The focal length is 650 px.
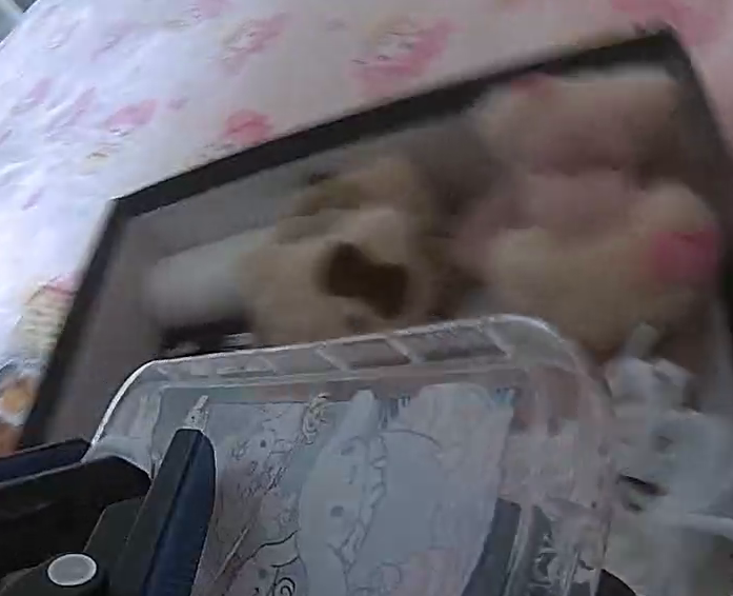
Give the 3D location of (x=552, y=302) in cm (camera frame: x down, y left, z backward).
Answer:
(0.2, -6.3, -21.5)

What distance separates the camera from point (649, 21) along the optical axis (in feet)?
1.216

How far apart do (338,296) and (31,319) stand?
0.402 metres

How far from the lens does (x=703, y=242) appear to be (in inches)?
7.78

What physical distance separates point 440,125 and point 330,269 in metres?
0.085

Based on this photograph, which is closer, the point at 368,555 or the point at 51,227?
the point at 368,555

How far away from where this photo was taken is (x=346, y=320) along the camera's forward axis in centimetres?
25.8

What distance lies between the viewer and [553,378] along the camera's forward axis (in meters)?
0.091

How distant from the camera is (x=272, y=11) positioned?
0.634 metres

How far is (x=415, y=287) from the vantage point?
10.22 inches

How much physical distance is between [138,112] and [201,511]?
0.635 meters

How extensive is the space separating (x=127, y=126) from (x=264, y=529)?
0.625 m

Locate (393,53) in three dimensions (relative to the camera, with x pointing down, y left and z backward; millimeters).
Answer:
(-190, -23, -482)

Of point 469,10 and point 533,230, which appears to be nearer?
point 533,230

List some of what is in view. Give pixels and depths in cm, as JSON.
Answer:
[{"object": "box", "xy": [96, 285], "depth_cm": 33.6}]

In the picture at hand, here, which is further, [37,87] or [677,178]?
[37,87]

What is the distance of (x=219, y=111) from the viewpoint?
56.3cm

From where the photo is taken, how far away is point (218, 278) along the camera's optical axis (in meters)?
0.347
